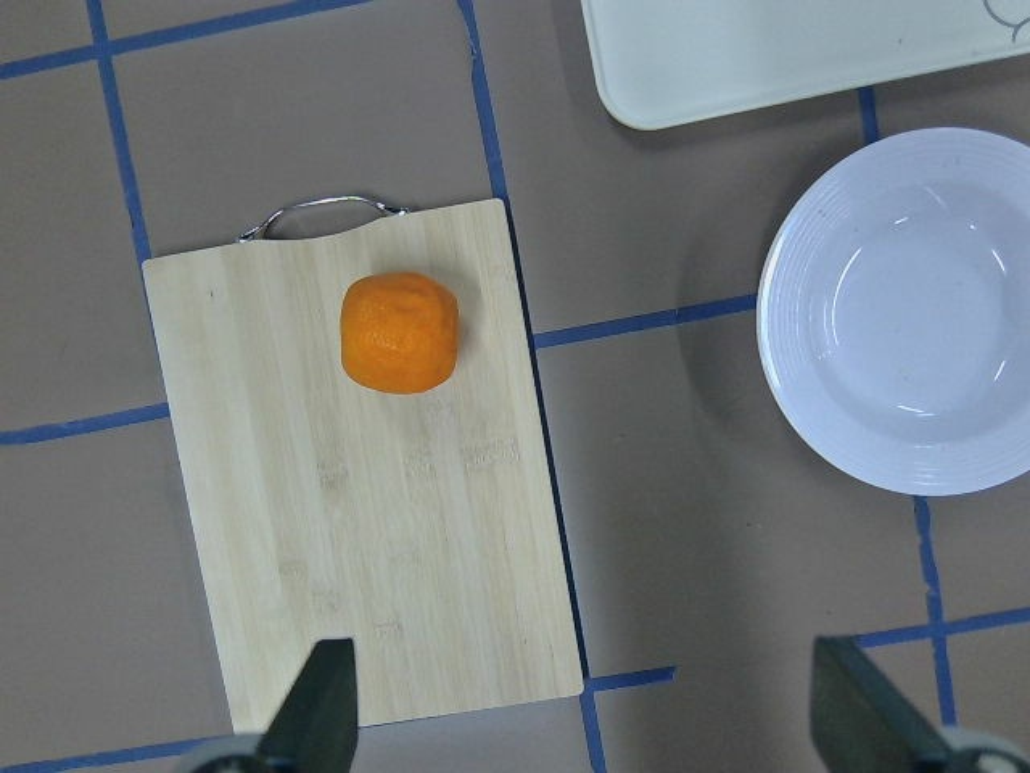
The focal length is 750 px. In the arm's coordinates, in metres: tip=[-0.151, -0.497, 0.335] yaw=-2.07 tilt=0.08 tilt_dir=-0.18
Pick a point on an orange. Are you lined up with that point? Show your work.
Orange: at (399, 334)
Spot straight below the gripper: (556, 458)
Gap right in the picture ≈ -0.087 m
Gap up in the picture ≈ 0.081 m
Picture right, in the arm's axes = (cos(yaw), sin(yaw)) = (cos(-2.07), sin(-2.07)) = (-0.479, -0.878)
Picture up, in the arm's axes = (-sin(yaw), cos(yaw)) = (0.878, -0.479)
Move = gap right × picture right + gap up × picture up = -0.087 × (-0.479, -0.878) + 0.081 × (0.878, -0.479) = (0.113, 0.038) m
Target = tip + move = (-0.151, -0.497) + (0.113, 0.038) = (-0.038, -0.459) m
Length of the move = √(0.113² + 0.038²) = 0.119 m
Lined up (within 0.02 m)? 0.119 ≥ 0.02, so no
